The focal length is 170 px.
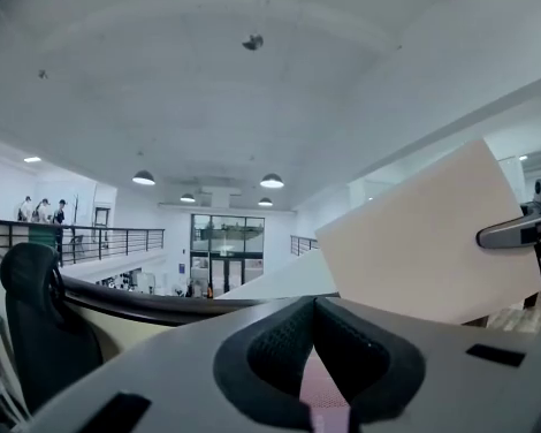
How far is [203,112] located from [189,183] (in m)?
3.796

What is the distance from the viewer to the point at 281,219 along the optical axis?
6381 mm

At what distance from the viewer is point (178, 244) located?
6.514 meters

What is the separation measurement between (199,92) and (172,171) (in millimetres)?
3789

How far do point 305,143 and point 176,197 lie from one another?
518.2 centimetres

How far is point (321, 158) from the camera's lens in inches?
150.92

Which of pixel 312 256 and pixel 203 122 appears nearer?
pixel 312 256

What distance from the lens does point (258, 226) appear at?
636.9 centimetres

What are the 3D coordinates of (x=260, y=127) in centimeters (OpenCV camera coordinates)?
(-27.4, -196.1, 364.5)

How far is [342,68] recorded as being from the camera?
1925 mm

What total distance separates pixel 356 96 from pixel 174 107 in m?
3.425

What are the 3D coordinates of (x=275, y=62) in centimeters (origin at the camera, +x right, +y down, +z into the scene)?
(-3.9, -222.6, 206.0)

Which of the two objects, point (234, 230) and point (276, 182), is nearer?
point (276, 182)

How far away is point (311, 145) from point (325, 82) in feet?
6.267

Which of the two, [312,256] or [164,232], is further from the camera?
[164,232]

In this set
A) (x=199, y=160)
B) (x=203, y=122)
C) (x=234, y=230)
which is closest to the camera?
(x=203, y=122)

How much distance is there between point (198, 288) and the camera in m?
6.405

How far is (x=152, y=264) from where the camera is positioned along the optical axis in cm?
623.5

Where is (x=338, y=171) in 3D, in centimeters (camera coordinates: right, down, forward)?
(126.2, -86.9, 302.0)

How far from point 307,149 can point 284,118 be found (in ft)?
4.117

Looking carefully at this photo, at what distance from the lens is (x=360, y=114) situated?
2.211 m

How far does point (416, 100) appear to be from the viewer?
1.193m

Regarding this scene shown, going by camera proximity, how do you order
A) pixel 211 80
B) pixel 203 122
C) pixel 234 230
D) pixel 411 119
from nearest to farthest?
pixel 411 119
pixel 211 80
pixel 203 122
pixel 234 230
